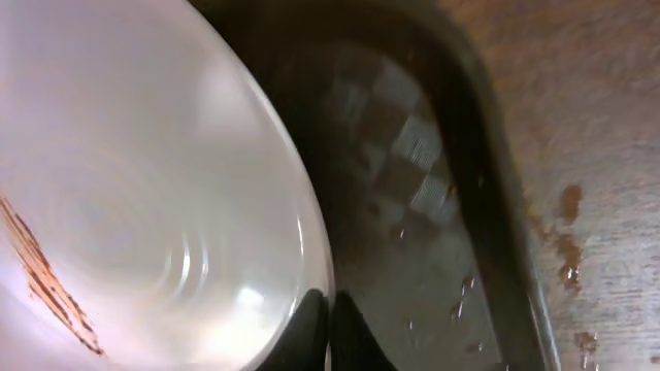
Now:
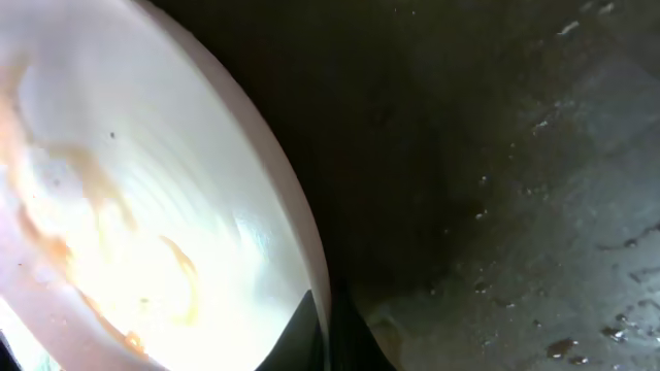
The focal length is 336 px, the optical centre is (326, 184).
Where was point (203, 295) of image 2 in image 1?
out of view
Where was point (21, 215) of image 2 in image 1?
out of view
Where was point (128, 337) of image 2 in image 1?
out of view
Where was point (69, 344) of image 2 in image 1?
out of view
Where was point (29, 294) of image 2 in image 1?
out of view
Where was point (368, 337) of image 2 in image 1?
on the gripper
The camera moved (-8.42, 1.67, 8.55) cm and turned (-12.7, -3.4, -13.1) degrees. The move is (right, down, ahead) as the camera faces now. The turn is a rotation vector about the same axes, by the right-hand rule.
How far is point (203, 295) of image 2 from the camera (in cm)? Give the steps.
In image 1: out of view, so can't triangulate
Estimated depth ≈ 12.4 cm
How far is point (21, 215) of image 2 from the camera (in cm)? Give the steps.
In image 1: out of view, so can't triangulate
Estimated depth ≈ 14.3 cm
